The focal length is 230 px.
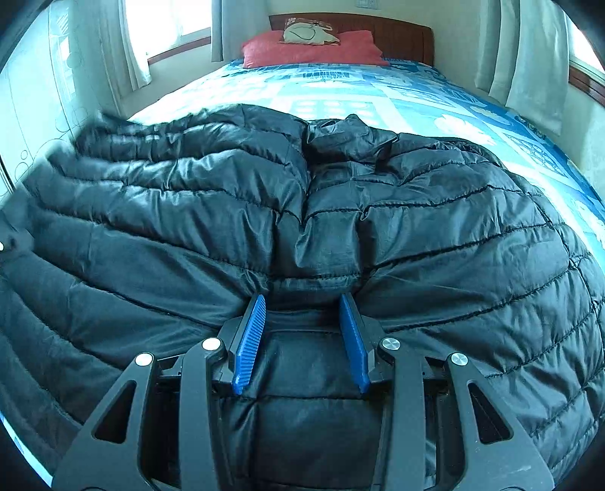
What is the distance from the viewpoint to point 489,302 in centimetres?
10.9

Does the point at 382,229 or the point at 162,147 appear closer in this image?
the point at 382,229

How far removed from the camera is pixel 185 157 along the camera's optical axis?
16.7 cm

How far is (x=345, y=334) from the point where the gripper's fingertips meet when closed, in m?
0.034

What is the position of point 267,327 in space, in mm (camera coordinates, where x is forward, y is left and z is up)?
(121, 19, -46)

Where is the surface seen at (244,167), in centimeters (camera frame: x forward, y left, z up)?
(14.4, 3.9, 5.1)

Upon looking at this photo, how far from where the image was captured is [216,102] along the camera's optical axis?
17.85 inches

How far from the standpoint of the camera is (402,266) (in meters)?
0.128

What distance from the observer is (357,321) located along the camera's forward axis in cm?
9.3

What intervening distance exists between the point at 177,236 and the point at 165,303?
0.041 metres

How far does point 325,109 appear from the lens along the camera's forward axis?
0.341 metres

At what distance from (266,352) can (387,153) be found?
0.199 meters

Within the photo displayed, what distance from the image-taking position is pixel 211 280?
122 millimetres

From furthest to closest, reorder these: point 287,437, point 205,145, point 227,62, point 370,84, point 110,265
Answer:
1. point 227,62
2. point 370,84
3. point 205,145
4. point 110,265
5. point 287,437

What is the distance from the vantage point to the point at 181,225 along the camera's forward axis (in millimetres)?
128

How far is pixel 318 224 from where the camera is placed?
14.1 centimetres

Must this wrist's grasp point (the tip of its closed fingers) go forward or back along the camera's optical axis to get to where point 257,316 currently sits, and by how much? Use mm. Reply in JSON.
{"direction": "back", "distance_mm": 26}

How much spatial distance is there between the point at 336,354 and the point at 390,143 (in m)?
0.195

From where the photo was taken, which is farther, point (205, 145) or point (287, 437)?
point (205, 145)

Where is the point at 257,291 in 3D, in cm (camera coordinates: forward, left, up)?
(12.3, 2.5, -2.6)

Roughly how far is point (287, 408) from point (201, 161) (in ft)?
0.541

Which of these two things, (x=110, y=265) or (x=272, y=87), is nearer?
(x=110, y=265)

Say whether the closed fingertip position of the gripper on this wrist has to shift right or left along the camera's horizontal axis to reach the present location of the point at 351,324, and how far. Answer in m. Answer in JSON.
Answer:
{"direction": "right", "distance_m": 0.019}

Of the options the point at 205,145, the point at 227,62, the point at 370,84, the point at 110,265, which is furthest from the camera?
the point at 227,62

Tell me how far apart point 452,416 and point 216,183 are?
16.5cm

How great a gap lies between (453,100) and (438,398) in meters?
0.754

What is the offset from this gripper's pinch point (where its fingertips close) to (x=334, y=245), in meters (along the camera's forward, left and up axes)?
(0.004, -0.017, 0.036)
